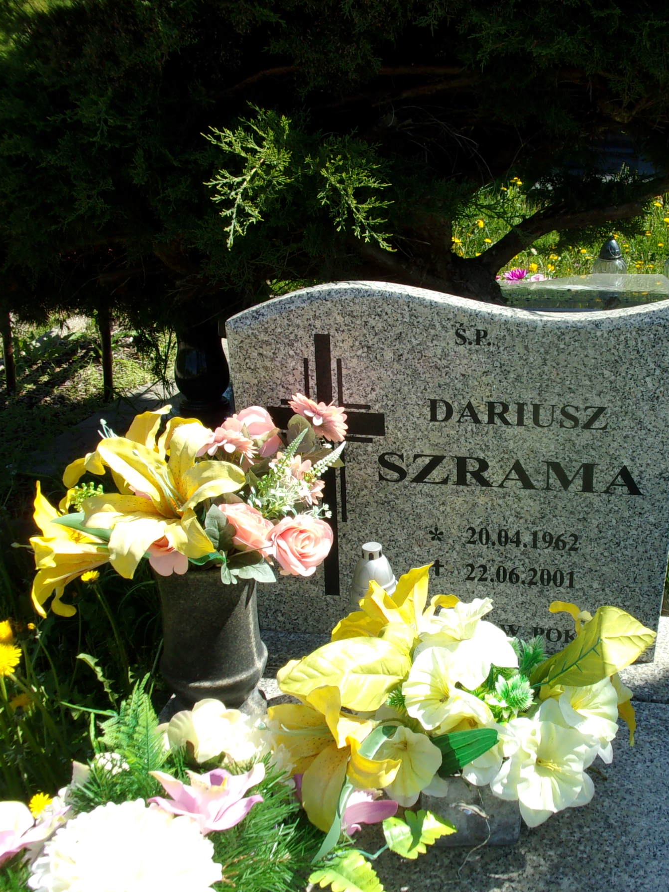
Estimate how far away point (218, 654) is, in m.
1.29
